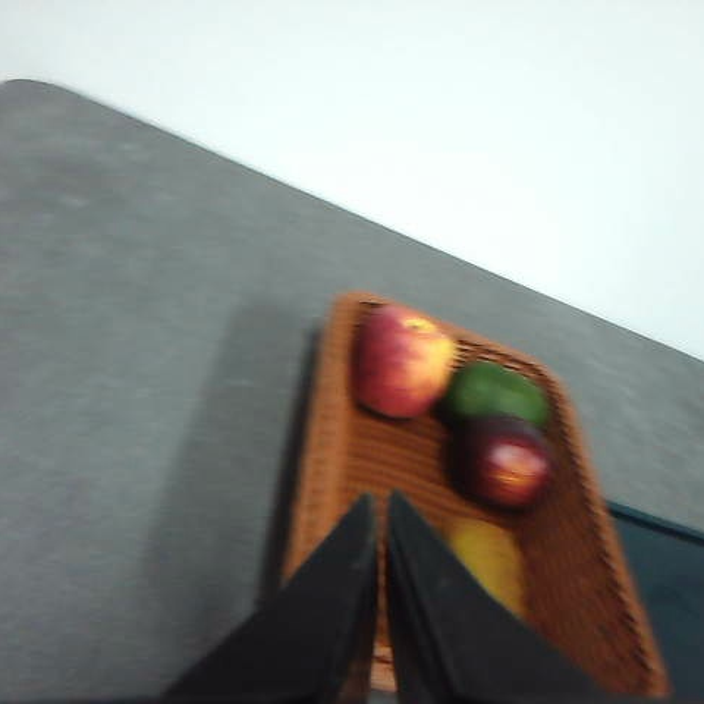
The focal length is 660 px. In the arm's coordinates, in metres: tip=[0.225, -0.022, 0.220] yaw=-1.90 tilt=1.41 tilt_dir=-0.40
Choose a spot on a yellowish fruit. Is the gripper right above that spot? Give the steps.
Yellowish fruit: at (487, 561)
Spot straight below the gripper: below the image
Offset right in the image ≈ 0.117 m
Offset up in the image ≈ 0.147 m
Image right, in the arm's axes = (cos(yaw), sin(yaw)) = (cos(-1.90), sin(-1.90)) = (-0.323, -0.946)
Image up, in the arm's axes = (-sin(yaw), cos(yaw)) = (0.946, -0.323)
Move = offset right × image right + offset up × image up = 0.117 × (-0.323, -0.946) + 0.147 × (0.946, -0.323) = (0.101, -0.158) m
Goal = tip + move = (0.225, -0.022) + (0.101, -0.158) = (0.326, -0.180) m
Length of the move = √(0.101² + (-0.158)²) = 0.188 m
Lined up (within 0.02 m)? 0.188 ≥ 0.02, so no
